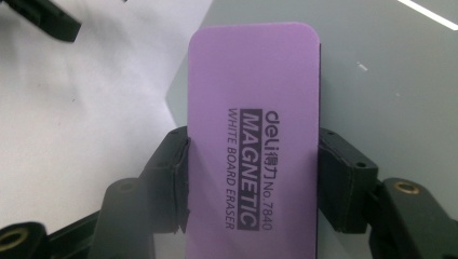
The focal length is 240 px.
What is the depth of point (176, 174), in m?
0.070
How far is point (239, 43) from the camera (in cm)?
8.4
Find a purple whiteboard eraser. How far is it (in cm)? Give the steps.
Position in the image: (253, 91)
Edge pixels: (192, 140), (317, 141)
Span in the image = √((317 - 192)² + (141 - 140)²) = 125 px
True span ≈ 4.5 cm
Depth = focal length × true span / span in the image = 240 × 4.5 / 125 = 8.6 cm
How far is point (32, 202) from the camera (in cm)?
13.8
